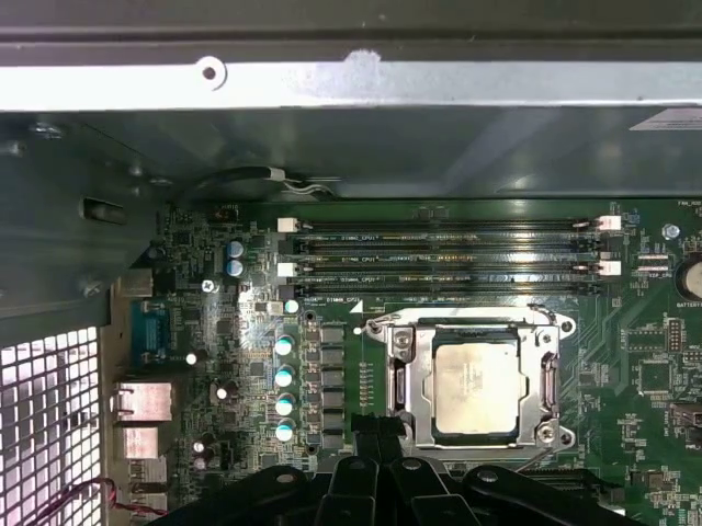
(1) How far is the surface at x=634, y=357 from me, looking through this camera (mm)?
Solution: 217 mm.
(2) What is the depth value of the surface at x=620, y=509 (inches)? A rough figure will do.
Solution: It's about 8 in away.
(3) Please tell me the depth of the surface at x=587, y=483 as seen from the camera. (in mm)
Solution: I'd say 210 mm.
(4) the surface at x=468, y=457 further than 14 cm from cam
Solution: yes
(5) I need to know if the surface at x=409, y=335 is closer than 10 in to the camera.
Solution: yes
